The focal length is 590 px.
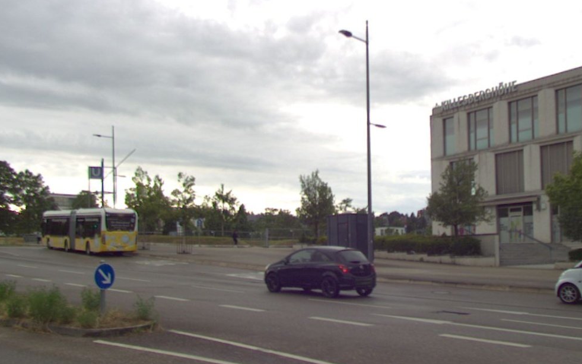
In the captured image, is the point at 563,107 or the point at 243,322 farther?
the point at 563,107

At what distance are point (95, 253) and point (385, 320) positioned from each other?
1361 inches

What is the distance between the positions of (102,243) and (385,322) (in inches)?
1317

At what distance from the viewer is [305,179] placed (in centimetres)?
4601

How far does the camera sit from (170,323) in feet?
34.4

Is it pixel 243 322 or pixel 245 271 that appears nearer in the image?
pixel 243 322

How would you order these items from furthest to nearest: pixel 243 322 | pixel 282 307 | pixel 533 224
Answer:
pixel 533 224
pixel 282 307
pixel 243 322

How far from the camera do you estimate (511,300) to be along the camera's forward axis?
17.3 m

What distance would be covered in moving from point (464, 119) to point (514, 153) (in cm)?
607

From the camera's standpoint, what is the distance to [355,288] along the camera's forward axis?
15962 millimetres

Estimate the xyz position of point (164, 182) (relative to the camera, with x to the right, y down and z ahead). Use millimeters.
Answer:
(-14527, 157, 69323)

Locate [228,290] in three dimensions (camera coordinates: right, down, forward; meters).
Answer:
(-2.09, 3.60, 19.98)

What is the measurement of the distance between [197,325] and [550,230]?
39809 millimetres

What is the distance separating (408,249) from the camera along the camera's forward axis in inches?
1452

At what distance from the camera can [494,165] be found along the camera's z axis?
160 ft

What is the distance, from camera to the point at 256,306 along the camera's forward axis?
1454cm

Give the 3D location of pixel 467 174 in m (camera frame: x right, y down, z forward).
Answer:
(10.40, -0.41, 34.50)

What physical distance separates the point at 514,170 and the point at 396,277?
34493mm

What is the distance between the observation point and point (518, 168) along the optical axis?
154 feet

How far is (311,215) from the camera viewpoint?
45475 millimetres

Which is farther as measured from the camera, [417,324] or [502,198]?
[502,198]

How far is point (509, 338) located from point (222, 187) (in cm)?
5877

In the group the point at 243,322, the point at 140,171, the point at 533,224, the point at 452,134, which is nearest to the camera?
the point at 243,322
